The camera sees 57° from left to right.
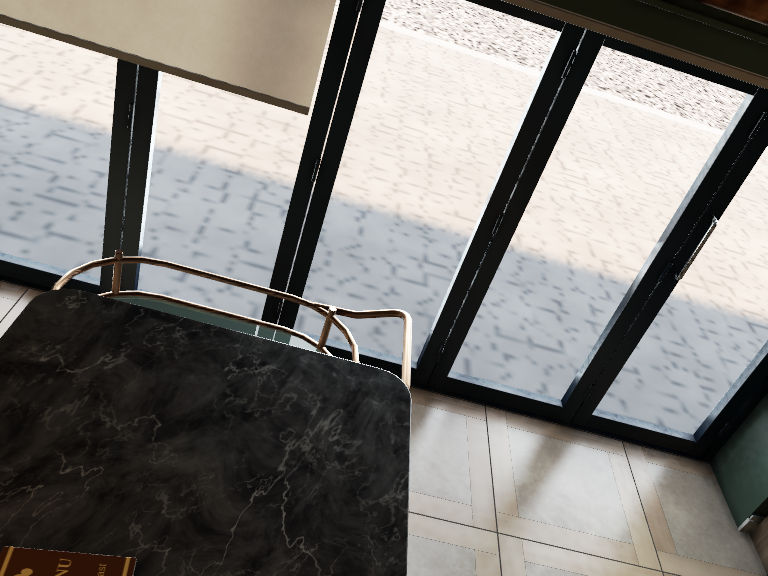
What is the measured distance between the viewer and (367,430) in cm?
129.6

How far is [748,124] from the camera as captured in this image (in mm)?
2296

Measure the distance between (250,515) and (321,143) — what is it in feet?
5.17

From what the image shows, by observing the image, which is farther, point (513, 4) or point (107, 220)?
point (107, 220)

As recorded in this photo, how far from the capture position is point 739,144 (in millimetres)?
2336

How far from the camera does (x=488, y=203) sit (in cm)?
250.6

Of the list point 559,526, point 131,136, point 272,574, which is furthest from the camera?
point 559,526

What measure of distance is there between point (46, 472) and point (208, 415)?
0.881 feet

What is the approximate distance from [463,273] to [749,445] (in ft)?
4.73

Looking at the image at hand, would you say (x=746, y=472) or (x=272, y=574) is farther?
(x=746, y=472)

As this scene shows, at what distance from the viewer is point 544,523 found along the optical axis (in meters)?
2.59

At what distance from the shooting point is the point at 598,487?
2829 millimetres

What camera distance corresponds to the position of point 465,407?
2983mm

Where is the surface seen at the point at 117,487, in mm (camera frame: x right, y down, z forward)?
(-400, 300, 1054)

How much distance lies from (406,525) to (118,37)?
5.830ft

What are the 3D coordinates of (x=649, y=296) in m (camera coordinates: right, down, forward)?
(1.023, 0.033, 2.703)

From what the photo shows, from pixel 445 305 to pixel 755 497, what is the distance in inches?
57.96

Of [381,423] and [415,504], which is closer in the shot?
[381,423]

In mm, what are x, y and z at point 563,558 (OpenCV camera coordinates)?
(637, 960, 2490)

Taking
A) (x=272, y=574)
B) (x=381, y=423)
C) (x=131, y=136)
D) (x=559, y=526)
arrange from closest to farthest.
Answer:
1. (x=272, y=574)
2. (x=381, y=423)
3. (x=131, y=136)
4. (x=559, y=526)

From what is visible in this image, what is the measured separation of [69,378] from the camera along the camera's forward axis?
119.2 centimetres

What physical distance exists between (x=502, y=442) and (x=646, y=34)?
1684 millimetres

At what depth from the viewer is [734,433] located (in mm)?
3049
